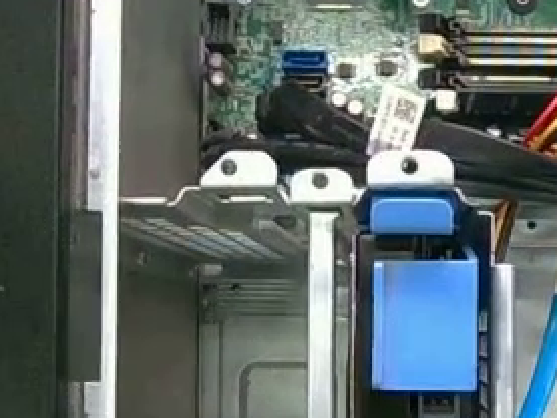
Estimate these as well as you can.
Along the camera's viewing axis, the disk at <425, 330> is 15.6 cm out.
Along the camera's viewing axis, the spot at <381, 171> is 16.1 cm out.
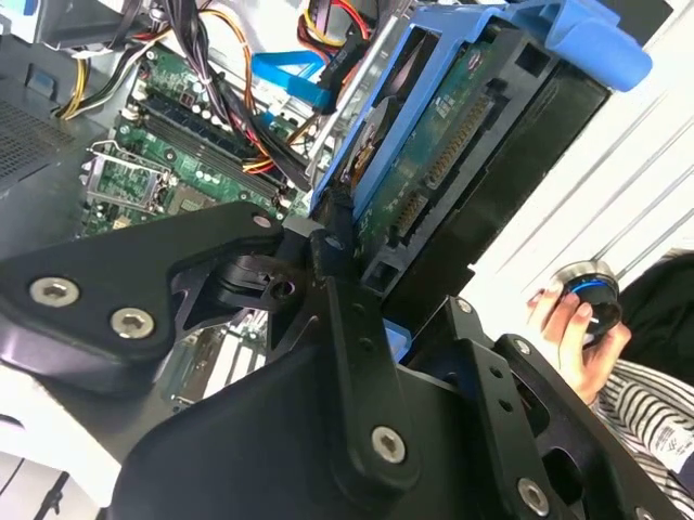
Along the camera's viewing axis, the disk at <455, 142> is 10.5 cm out.
Along the camera's viewing axis, the spot at <616, 420> is 76.0 cm out.
